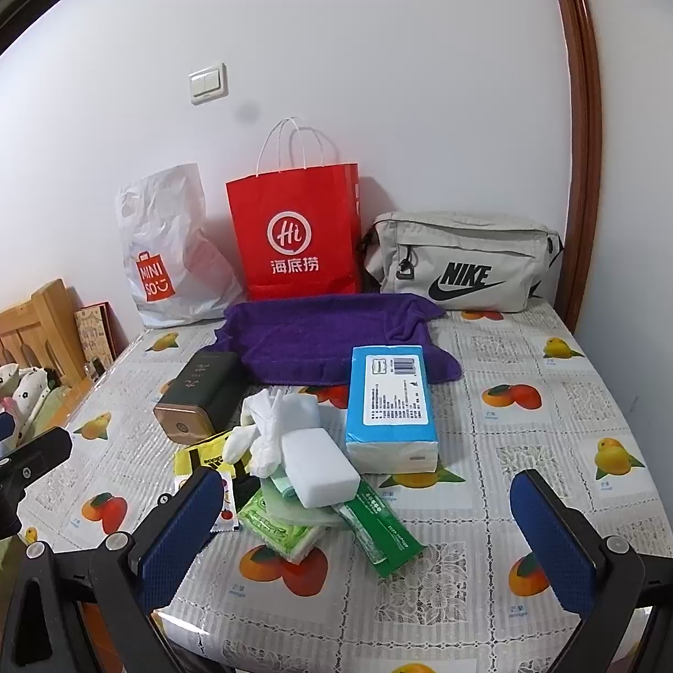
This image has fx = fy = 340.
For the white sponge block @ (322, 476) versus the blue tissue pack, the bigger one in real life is the blue tissue pack.
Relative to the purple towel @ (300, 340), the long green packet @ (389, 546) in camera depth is closer.
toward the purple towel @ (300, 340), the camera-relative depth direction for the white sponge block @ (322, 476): farther
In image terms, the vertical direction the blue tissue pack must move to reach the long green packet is down.
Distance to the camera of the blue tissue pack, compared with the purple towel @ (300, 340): closer.
